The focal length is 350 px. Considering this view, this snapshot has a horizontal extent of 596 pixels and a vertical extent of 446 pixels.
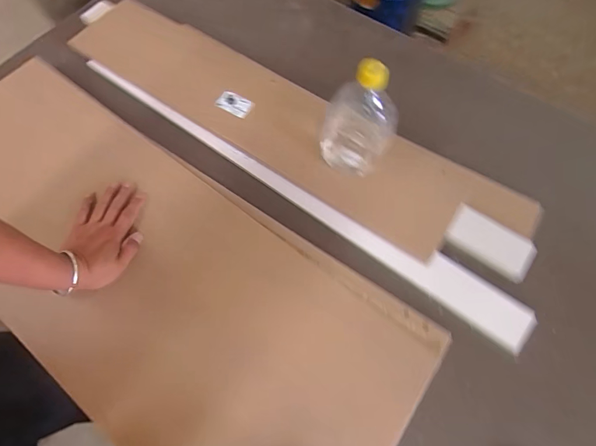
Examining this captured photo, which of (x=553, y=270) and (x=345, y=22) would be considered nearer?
(x=553, y=270)

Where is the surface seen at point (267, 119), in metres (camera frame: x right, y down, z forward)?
(-0.053, -0.184, 0.613)

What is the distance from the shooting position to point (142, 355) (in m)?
0.491

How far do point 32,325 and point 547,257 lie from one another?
874 mm

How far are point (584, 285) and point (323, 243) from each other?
485mm

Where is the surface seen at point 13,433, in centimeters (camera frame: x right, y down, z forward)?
(-40.6, 30.1, 49.4)

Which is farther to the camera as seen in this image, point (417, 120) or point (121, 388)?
point (417, 120)

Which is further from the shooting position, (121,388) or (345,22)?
(345,22)

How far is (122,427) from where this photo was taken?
0.453 metres

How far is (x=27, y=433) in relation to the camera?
1.714ft

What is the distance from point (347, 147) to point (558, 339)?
0.424 m

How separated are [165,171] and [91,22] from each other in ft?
1.343

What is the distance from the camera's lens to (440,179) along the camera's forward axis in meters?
0.563

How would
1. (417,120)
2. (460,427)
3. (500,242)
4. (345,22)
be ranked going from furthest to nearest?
(345,22)
(417,120)
(500,242)
(460,427)

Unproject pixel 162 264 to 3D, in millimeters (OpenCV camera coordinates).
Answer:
(-215, 65, 550)

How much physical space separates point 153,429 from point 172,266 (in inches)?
8.80

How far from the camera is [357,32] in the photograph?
77.9 centimetres

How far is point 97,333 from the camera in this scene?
0.498 metres

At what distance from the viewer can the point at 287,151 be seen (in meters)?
0.595

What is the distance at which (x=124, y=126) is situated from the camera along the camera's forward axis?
63.9cm

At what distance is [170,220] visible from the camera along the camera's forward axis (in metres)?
0.571

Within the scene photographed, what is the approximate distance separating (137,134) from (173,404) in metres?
0.460

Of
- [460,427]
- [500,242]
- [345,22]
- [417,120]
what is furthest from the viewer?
[345,22]
